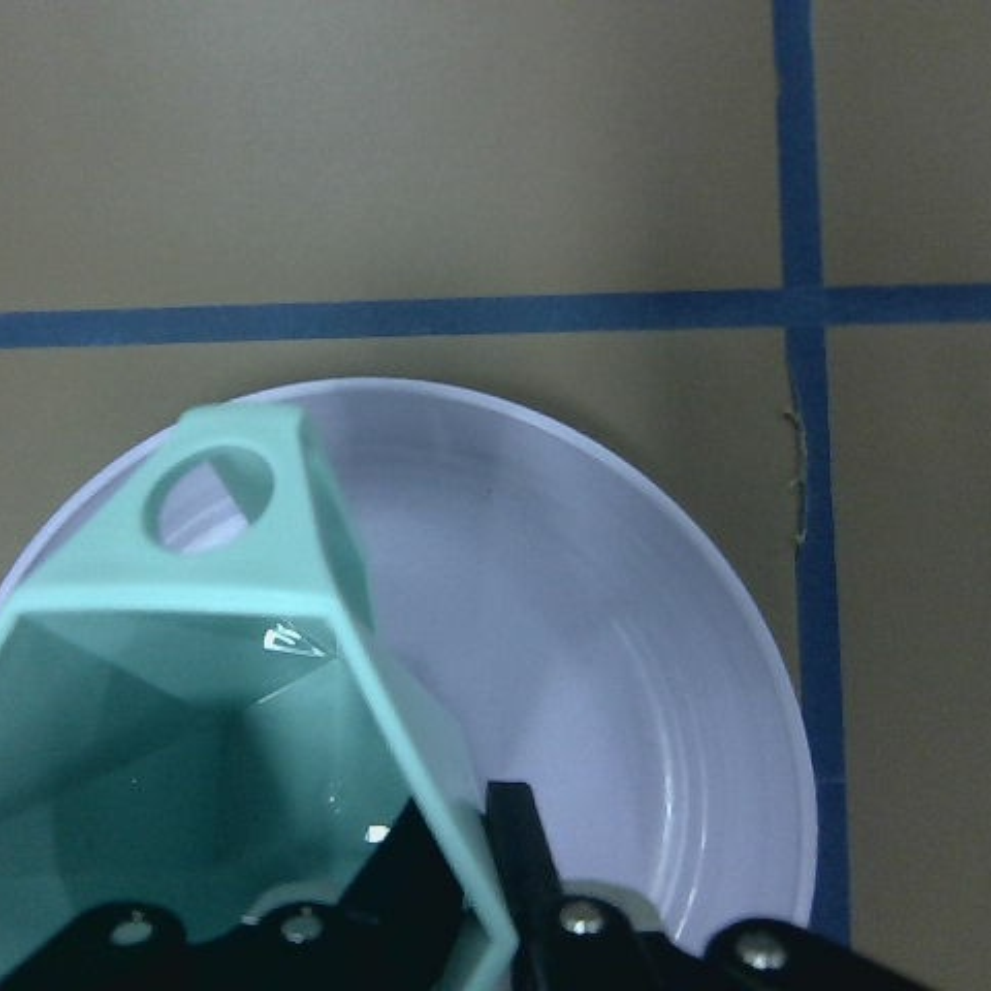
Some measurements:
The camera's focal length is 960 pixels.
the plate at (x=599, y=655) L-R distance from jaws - right 4.0 centimetres
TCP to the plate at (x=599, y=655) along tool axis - 7.5 centimetres
